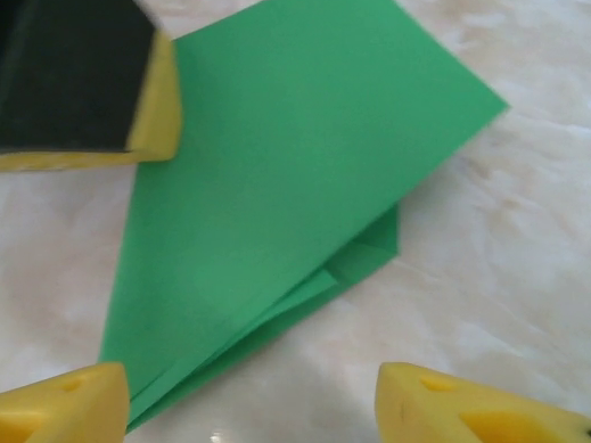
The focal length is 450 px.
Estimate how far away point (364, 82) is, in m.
0.163
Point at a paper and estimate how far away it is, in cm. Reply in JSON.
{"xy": [322, 101], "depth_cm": 16.0}
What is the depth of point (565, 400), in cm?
15.1
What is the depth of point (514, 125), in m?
0.223
